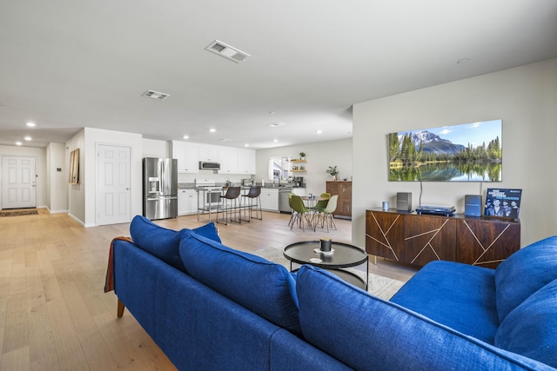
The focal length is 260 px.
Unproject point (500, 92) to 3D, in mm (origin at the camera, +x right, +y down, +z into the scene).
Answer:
(2511, -1052, 2896)

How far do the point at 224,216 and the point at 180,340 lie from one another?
21.3ft

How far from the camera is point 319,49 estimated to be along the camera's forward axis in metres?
2.45

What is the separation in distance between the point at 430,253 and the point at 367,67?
88.1 inches

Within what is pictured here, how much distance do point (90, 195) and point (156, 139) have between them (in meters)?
2.47

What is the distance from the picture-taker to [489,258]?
262 cm

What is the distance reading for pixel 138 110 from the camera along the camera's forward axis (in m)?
4.47

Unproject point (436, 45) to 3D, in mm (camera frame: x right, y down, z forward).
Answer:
(1464, -1299, 2377)

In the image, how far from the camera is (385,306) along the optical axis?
672 mm

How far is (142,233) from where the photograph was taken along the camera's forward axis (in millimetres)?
1764

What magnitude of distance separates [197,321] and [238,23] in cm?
211

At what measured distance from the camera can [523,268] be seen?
133 centimetres

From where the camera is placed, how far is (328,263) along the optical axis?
6.70 feet

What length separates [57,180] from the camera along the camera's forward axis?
8281 mm

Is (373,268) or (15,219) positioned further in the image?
(15,219)

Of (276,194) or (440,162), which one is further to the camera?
(276,194)

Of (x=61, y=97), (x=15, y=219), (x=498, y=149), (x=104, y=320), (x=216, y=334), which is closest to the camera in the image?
(x=216, y=334)

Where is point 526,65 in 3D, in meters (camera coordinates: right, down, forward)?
(2.65, -1.29, 2.75)

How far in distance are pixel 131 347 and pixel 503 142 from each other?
13.2 ft

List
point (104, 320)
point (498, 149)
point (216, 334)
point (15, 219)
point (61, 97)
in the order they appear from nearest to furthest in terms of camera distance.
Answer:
point (216, 334) → point (104, 320) → point (498, 149) → point (61, 97) → point (15, 219)

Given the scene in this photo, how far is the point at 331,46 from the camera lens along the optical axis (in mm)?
2398

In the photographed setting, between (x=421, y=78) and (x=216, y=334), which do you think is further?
(x=421, y=78)

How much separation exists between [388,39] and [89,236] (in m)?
5.73
